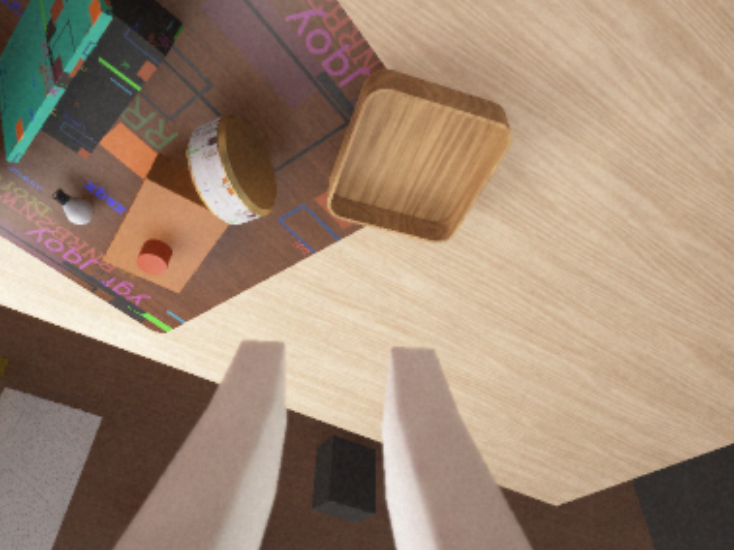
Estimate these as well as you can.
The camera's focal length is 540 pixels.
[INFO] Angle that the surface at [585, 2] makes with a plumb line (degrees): 90
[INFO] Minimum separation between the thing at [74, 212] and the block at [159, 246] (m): 0.025
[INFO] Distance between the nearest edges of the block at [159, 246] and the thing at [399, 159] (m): 0.088
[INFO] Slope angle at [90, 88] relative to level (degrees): 0
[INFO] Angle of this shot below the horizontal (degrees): 43
